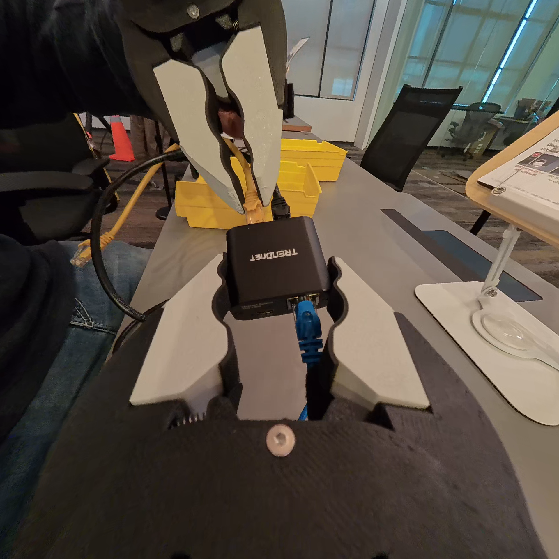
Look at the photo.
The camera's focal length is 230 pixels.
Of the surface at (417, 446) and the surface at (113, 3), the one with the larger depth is the surface at (113, 3).
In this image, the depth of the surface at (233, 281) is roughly 120 mm.
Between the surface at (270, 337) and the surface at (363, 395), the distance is 256 mm.
